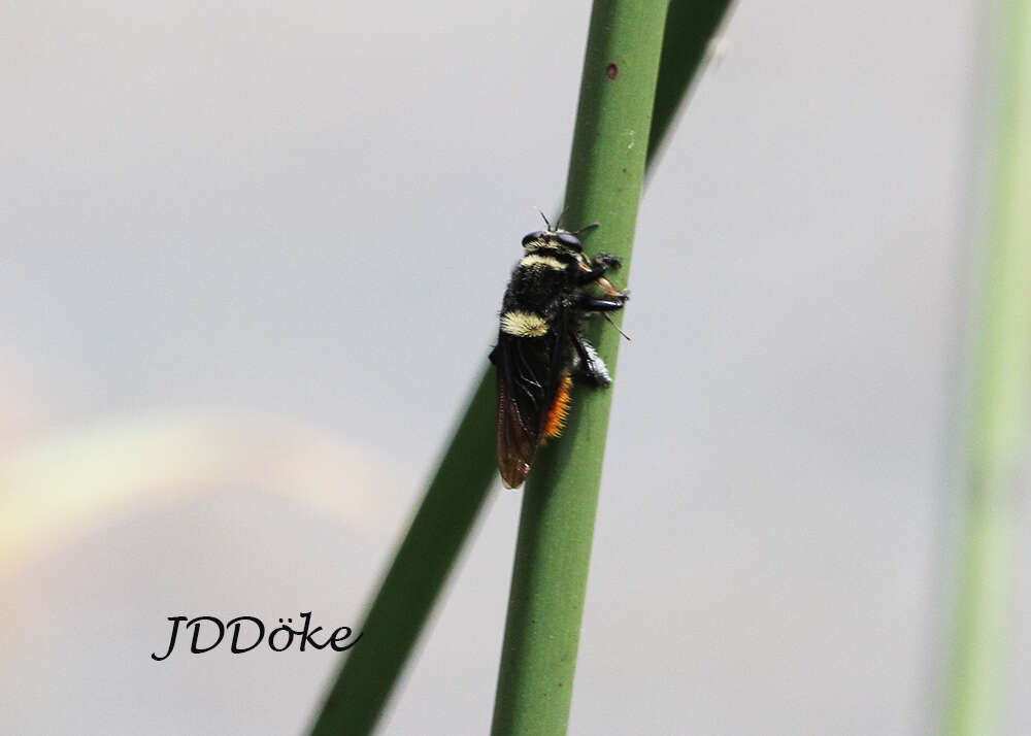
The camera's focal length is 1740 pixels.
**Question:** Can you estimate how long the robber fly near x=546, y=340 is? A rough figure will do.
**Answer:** 22mm

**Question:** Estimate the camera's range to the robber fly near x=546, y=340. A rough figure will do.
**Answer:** 152mm

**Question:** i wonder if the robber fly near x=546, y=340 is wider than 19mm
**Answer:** No

